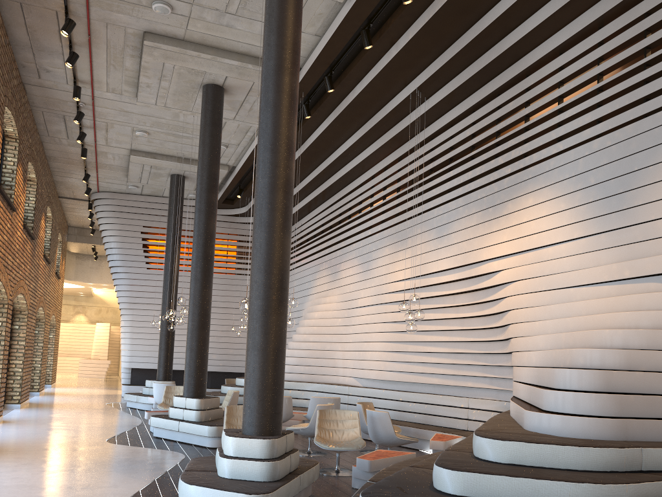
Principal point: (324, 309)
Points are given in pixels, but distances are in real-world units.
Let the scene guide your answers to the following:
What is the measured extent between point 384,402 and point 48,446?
564cm

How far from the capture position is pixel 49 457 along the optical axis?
7.41 m

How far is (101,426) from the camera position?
34.9 ft

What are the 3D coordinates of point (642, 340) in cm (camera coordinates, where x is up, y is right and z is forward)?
(-25, 270, 483)

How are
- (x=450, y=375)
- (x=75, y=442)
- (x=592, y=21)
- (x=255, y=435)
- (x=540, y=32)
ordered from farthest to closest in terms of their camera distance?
(x=450, y=375)
(x=75, y=442)
(x=540, y=32)
(x=592, y=21)
(x=255, y=435)

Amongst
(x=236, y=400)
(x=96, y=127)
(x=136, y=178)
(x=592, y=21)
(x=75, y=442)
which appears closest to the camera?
(x=592, y=21)

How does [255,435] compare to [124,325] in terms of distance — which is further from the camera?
[124,325]

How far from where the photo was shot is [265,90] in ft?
17.9

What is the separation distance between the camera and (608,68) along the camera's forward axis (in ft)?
20.2

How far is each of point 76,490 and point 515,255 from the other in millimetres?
5764

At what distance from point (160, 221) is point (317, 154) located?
23.7ft

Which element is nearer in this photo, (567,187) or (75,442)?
(567,187)

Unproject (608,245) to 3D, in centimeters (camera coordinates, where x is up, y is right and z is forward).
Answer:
(67, 295, 593)

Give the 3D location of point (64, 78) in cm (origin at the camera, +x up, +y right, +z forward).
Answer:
(408, -457, 1005)

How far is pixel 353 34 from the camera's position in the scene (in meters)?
8.19

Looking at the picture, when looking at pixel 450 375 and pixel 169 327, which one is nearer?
pixel 450 375

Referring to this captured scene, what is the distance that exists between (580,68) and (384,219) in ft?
16.0

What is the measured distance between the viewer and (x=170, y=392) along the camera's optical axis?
1141 cm

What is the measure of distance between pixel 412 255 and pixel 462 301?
1.48 m

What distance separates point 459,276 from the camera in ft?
27.9

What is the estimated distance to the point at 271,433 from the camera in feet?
17.0

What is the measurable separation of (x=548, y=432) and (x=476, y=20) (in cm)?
537

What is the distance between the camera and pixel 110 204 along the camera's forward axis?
56.2 feet
